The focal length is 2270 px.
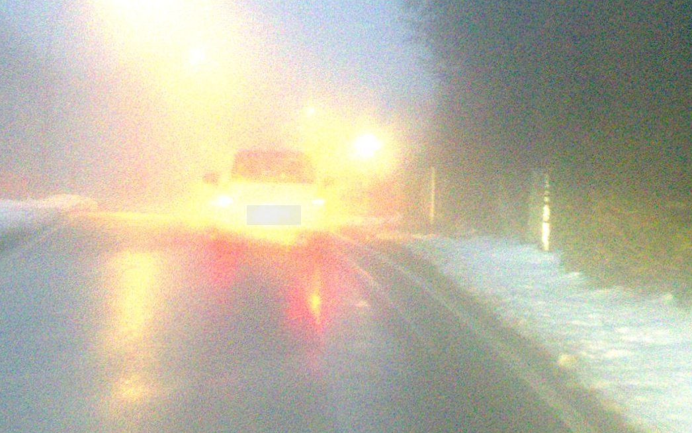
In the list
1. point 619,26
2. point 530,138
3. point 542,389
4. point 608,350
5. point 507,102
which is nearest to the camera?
point 542,389

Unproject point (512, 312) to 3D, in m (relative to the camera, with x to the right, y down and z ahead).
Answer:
(1.49, 0.85, 20.22)

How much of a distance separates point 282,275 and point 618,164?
35.4 feet

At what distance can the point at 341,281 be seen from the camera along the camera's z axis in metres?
30.1

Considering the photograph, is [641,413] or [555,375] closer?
[641,413]

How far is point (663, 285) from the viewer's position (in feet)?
65.9

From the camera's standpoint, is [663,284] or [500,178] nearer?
[663,284]

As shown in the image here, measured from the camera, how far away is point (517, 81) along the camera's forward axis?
100 ft

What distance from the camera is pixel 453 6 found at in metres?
43.2

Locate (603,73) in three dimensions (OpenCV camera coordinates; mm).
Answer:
(2304, -1268, 20233)

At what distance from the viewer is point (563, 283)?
2276cm

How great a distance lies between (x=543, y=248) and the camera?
27.5 metres

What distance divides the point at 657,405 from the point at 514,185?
20.5 meters

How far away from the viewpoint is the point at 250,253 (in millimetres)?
29971

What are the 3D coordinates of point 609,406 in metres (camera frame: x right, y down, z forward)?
(1.51, 1.09, 13.01)

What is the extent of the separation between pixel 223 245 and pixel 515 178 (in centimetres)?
618

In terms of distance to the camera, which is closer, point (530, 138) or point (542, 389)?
point (542, 389)

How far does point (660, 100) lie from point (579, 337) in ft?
6.74

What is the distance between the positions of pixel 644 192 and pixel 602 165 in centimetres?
202

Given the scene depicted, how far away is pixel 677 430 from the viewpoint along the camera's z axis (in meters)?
11.7

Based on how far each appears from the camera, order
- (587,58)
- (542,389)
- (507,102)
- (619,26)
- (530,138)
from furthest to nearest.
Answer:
(507,102) → (530,138) → (587,58) → (619,26) → (542,389)

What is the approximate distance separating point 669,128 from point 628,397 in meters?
3.42

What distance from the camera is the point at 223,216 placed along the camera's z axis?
3017cm
